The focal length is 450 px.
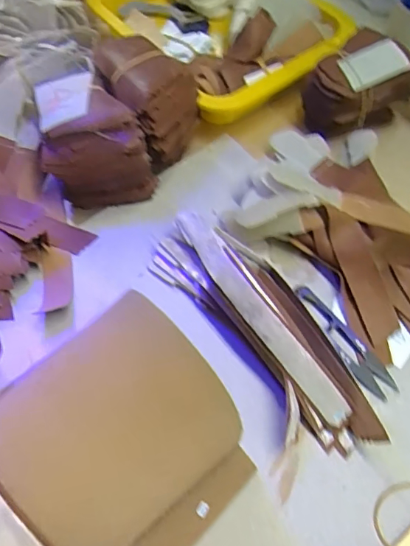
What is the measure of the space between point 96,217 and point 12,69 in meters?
0.171

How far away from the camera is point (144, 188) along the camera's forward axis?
15.88 inches

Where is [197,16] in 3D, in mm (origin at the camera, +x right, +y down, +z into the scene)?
(-8, -298, 527)

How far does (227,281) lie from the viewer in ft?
1.057

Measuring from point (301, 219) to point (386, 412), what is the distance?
0.506 feet

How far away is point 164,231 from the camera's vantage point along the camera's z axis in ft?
1.280

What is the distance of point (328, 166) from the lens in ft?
1.305

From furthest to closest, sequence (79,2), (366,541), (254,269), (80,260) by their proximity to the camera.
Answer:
(79,2) → (80,260) → (254,269) → (366,541)

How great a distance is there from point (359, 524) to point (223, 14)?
53.4 cm

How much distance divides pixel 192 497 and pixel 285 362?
10.4 cm

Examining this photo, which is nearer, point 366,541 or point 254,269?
point 366,541

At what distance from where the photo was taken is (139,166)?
0.373m

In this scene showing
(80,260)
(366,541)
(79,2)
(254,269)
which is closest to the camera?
(366,541)

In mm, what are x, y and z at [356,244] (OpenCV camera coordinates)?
(121, -23, 359)

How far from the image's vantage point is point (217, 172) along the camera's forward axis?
41.8 cm

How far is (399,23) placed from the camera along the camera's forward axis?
0.456 metres

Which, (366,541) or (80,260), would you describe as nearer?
(366,541)

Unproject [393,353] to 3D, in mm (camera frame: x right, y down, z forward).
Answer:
(141, 60, 336)

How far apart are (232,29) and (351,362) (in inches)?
14.56

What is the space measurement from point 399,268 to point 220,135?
0.707 feet

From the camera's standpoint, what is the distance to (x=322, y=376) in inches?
11.81

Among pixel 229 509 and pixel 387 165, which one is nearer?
pixel 229 509

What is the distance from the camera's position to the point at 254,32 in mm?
469
